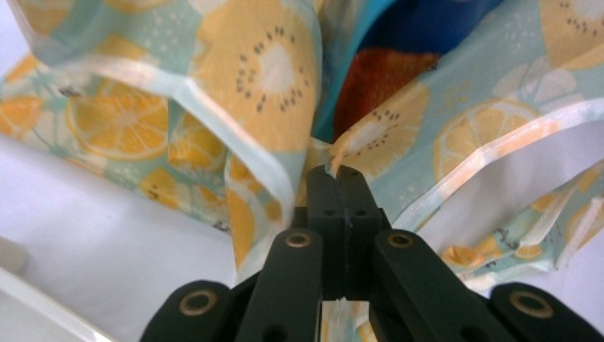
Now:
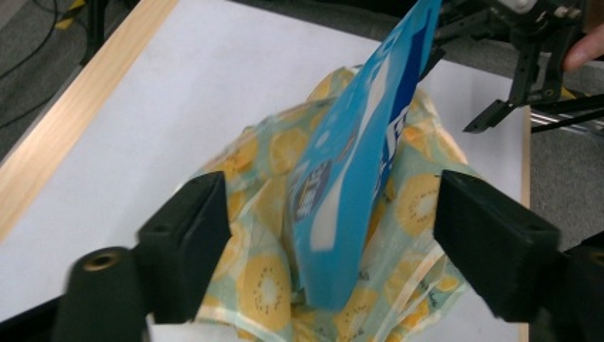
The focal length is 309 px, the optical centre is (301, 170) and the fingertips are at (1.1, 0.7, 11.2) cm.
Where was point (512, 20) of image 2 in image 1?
out of view
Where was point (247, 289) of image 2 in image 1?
[225, 46]
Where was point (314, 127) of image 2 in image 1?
out of view
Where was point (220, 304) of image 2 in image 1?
[146, 56]
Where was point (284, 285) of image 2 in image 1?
[311, 80]
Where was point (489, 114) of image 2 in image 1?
out of view
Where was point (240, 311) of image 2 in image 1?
[194, 79]
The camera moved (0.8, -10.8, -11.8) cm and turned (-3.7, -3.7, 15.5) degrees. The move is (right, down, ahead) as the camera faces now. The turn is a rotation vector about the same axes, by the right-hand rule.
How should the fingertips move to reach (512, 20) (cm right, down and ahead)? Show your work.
Match in image 1: out of view, so can't triangulate
Estimated depth ≈ 24.1 cm
Right of the camera ≈ 16.6 cm
Down from the camera ≈ -11.8 cm
From the fingertips = (right, down, depth) - fingertips = (16.6, -11.8, 24.1) - (1.1, 0.7, 11.2) = (15.5, -12.5, 12.9) cm
If I closed now, would that point be between the fingertips? no
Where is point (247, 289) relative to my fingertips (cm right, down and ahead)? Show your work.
Match in image 1: (225, 46)
Lens distortion: small
With the camera's turn undone = (225, 46) rotated by (3.7, 3.7, -15.5) degrees = (211, 47)
Parallax in y = 47 - 289 = -242 px
Pixels from centre = 47 - 170 = -123 px
Depth = (focal length × move down - pixels from centre × move ahead) / parallax = (309 × (-10.8) - (-123) × (-11.8)) / (-242) = (-3337.2 - 1451.4) / (-242) = -4788.6 / (-242) = 19.8 cm
Right of the camera = (x - centre x) × depth / focal length = (247 - 301) × 19.8 / 309 = -3.5 cm
Down from the camera = (y - centre y) × depth / focal length = (289 - 170) × 19.8 / 309 = 7.6 cm
From the fingertips = (right, down, depth) - fingertips = (-3.5, 7.6, 19.8) - (1.1, 0.7, 11.2) = (-4.6, 6.9, 8.6) cm
If I closed now, would that point be between the fingertips? no
